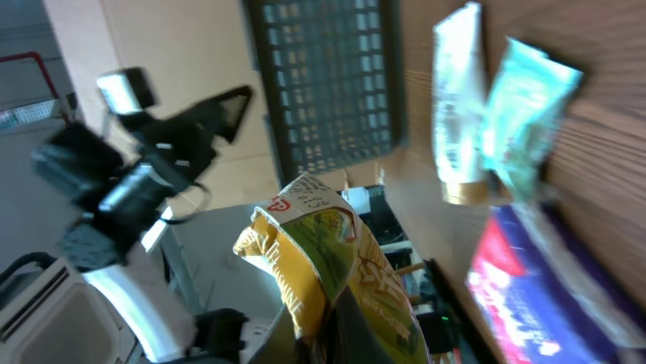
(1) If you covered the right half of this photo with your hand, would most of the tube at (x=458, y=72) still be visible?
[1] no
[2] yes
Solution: 1
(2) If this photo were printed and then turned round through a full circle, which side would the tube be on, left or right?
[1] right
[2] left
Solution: 1
